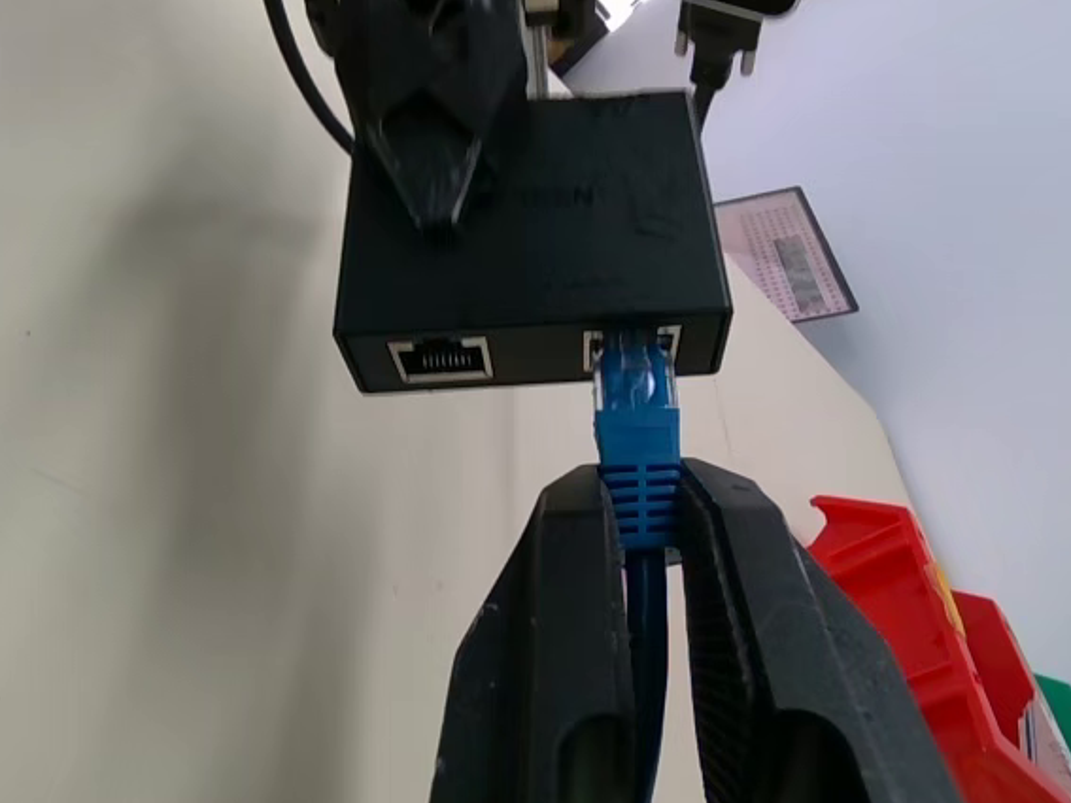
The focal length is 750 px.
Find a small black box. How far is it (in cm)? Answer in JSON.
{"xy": [594, 235], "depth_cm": 11.4}
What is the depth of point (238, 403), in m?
0.210
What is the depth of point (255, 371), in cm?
22.0
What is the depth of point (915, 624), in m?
0.380
